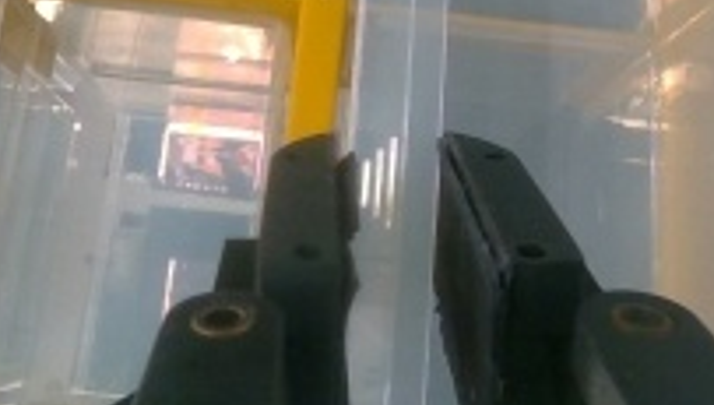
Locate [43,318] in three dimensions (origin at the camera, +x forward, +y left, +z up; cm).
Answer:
(18.7, 7.8, -2.9)

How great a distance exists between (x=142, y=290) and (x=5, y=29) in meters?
0.07

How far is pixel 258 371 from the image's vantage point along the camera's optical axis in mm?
62

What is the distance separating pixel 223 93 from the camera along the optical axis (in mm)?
198

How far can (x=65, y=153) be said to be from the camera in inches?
7.56

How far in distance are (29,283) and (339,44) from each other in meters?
0.10

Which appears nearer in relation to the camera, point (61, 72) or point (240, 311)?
point (240, 311)

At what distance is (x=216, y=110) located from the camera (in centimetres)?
19.8

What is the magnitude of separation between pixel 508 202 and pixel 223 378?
38 millimetres

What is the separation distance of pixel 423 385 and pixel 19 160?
0.449ft

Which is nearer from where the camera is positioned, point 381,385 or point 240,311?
point 240,311

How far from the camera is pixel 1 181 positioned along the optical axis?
0.18 metres

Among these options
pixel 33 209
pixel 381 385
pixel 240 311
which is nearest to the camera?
pixel 240 311

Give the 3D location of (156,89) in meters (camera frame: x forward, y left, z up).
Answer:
(0.197, 0.053, 0.030)

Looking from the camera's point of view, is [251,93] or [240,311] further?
[251,93]

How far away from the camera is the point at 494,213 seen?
82mm

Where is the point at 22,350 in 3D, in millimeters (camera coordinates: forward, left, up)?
(185, 82, -36)

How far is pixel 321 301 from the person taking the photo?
2.97 inches

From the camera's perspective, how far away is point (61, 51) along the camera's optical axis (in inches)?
7.58

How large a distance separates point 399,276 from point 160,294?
11.7cm

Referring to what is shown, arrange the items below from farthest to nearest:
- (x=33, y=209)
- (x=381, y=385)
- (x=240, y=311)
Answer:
(x=33, y=209), (x=381, y=385), (x=240, y=311)

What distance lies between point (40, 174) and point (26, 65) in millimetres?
28

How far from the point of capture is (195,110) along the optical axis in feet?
0.65
